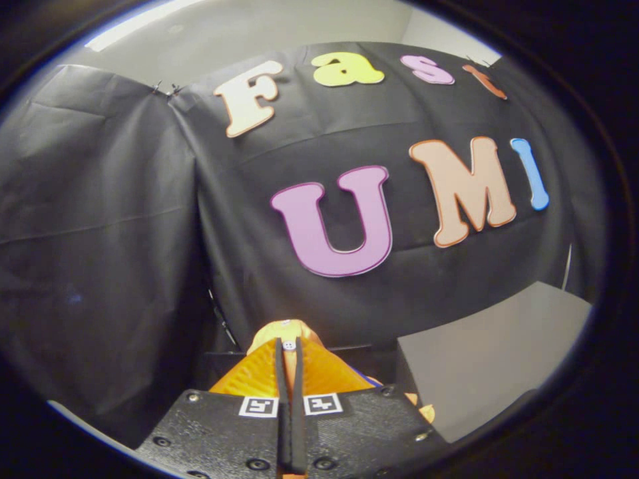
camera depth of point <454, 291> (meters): 0.525
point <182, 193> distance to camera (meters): 0.477
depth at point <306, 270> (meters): 0.590
